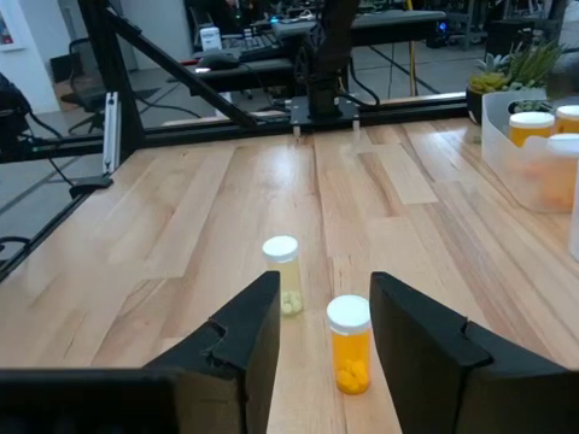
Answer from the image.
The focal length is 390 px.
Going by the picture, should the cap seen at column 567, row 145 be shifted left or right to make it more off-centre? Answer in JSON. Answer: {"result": "right"}
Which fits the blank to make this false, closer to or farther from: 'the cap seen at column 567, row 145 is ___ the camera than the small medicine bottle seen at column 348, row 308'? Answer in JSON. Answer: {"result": "closer to"}
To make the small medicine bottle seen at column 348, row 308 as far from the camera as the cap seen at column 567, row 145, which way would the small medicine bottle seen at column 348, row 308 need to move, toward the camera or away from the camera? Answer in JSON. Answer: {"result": "away from the camera"}
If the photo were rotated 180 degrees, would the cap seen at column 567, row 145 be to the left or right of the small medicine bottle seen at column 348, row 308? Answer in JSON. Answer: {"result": "left"}
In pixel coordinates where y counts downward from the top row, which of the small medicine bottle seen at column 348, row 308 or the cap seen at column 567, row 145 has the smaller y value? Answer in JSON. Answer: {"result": "the cap"}
